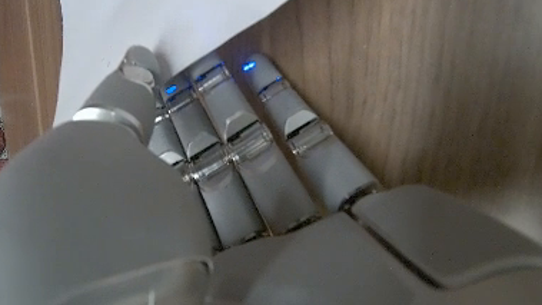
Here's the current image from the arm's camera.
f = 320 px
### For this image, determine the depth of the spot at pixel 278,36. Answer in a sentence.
The image puts the spot at pixel 278,36 at a depth of 16.8 centimetres.

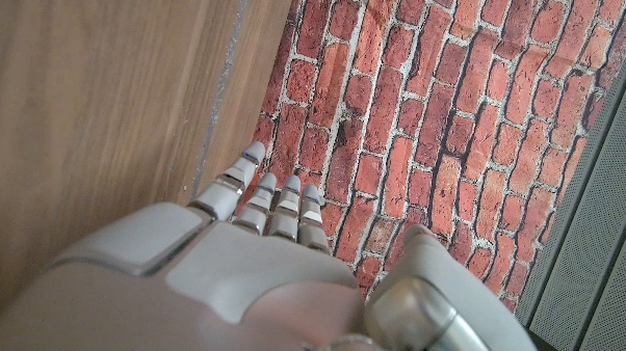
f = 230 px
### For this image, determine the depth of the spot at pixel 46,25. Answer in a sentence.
The image puts the spot at pixel 46,25 at a depth of 9.6 centimetres.

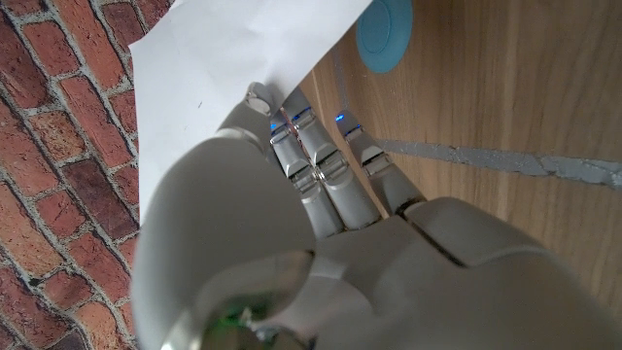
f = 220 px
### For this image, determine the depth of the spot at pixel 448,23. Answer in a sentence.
The image puts the spot at pixel 448,23 at a depth of 20.5 centimetres.

